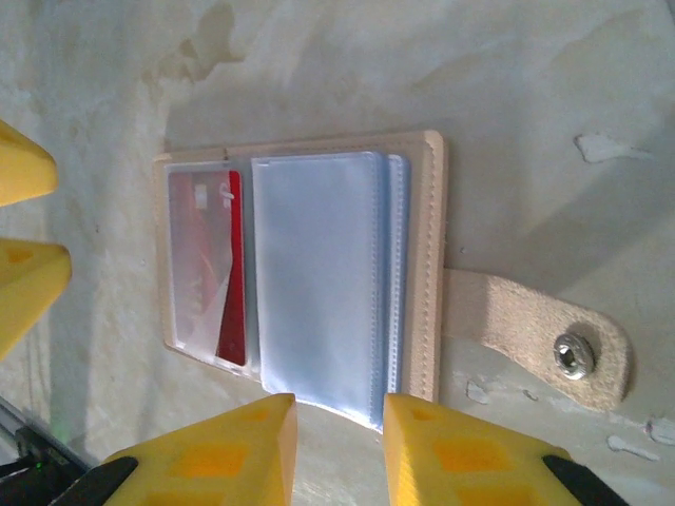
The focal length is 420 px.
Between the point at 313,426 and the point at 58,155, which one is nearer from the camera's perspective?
the point at 313,426

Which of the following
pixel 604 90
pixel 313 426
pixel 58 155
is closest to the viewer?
pixel 604 90

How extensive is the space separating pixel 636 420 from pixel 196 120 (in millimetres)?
199

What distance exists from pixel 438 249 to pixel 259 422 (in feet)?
0.248

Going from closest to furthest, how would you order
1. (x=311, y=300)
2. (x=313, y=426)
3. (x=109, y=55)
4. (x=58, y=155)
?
(x=311, y=300) → (x=313, y=426) → (x=109, y=55) → (x=58, y=155)

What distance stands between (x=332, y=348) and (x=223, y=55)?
0.132m

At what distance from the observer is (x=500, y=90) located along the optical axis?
0.373 feet

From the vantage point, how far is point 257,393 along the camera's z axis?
19.6 centimetres

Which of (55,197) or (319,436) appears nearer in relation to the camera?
(319,436)

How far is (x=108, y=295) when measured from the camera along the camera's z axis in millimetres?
276

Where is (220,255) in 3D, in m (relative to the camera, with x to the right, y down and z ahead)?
(-0.052, -0.001, 0.185)

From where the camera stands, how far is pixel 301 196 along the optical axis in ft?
0.502

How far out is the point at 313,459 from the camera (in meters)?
0.179

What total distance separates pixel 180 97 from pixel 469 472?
0.655 ft

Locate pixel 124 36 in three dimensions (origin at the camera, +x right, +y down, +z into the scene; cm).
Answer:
(-11.4, -11.9, 22.1)

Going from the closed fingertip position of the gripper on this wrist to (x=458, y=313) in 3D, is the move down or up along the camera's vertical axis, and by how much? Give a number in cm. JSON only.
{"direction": "up", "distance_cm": 1.8}

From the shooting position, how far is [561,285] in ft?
0.366

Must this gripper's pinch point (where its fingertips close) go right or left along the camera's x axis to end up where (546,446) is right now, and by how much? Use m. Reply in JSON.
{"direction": "right", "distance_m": 0.033}

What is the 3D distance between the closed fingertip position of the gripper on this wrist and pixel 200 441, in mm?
34

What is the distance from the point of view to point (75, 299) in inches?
12.25

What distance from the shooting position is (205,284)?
19.7 cm

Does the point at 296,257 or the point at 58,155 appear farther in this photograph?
the point at 58,155

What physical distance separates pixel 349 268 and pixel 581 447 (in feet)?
0.281

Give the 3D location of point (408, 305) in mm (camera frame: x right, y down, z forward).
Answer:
(23, 15, 134)

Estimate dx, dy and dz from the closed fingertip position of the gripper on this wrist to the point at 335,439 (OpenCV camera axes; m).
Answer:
(-0.001, 0.039, 0.077)

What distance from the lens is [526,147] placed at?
0.112m
